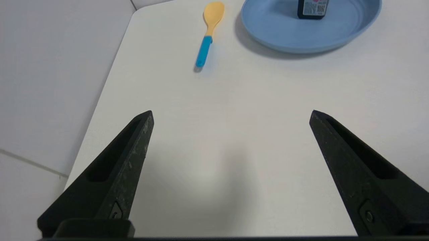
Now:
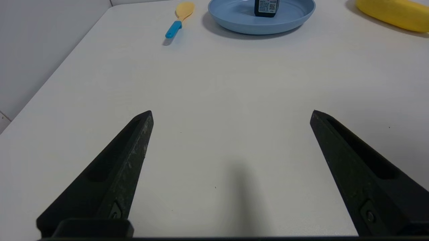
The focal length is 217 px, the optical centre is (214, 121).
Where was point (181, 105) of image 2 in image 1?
[218, 165]
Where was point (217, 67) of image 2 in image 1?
[254, 107]
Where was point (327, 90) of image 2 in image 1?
[390, 148]
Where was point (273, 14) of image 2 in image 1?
[321, 16]
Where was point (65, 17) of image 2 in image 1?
[93, 47]
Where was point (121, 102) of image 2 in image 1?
[158, 158]
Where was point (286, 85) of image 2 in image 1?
hidden
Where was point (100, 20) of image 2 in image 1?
[125, 33]
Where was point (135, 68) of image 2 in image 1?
[168, 108]
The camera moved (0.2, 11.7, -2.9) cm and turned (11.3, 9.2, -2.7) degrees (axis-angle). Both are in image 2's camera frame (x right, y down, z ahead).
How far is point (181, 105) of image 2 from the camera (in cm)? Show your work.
In image 1: (218, 165)
Lens distortion: small
Without the rotation = (218, 165) rotated by (-11.3, -9.2, 2.7) degrees = (179, 212)
Parallax in y = 212 - 105 = 107 px
Pixels from centre = 212 - 121 = 91 px
Depth = (focal length × move down - pixels from centre × move ahead) / parallax = (217 × 11.7 - 91 × (-2.9)) / 107 = (2538.9 - (-263.9)) / 107 = 2802.8 / 107 = 26.2 cm
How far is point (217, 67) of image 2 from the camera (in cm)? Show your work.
In image 1: (254, 107)
Lens distortion: small
Without the rotation = (254, 107) rotated by (-11.3, -9.2, 2.7) degrees = (218, 151)
Parallax in y = 151 - 67 = 84 px
Pixels from centre = 151 - 121 = 30 px
Depth = (focal length × move down - pixels from centre × move ahead) / parallax = (217 × 11.7 - 30 × (-2.9)) / 84 = (2538.9 - (-87)) / 84 = 2625.9 / 84 = 31.3 cm
